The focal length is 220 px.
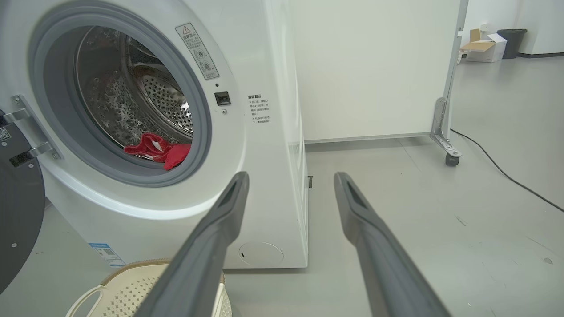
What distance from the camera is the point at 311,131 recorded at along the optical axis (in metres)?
1.001

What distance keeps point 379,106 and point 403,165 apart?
0.260 metres

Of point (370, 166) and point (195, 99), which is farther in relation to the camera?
point (370, 166)

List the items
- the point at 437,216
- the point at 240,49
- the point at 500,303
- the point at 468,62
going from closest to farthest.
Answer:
the point at 240,49, the point at 500,303, the point at 437,216, the point at 468,62

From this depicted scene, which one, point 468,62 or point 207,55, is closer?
point 207,55

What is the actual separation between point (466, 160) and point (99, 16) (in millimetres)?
1157

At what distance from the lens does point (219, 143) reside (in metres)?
0.384

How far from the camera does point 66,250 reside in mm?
727

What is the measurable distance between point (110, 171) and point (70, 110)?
139 mm

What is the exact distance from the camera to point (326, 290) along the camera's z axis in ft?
1.651

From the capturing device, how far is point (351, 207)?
0.267 feet

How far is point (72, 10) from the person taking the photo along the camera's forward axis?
0.287 meters

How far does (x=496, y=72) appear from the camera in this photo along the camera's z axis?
1.798m

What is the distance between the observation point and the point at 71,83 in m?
0.411

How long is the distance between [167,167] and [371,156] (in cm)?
81.7

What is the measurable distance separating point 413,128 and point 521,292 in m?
0.661

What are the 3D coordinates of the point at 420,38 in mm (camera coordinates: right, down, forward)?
(488, -422, 749)

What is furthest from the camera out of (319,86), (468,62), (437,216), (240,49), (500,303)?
(468,62)

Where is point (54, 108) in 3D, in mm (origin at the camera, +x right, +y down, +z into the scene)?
(-414, -91, 381)

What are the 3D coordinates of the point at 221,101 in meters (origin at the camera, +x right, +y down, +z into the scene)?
(-0.094, -0.090, 0.342)

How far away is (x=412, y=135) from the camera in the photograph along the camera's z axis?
38.00 inches

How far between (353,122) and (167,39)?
2.643ft
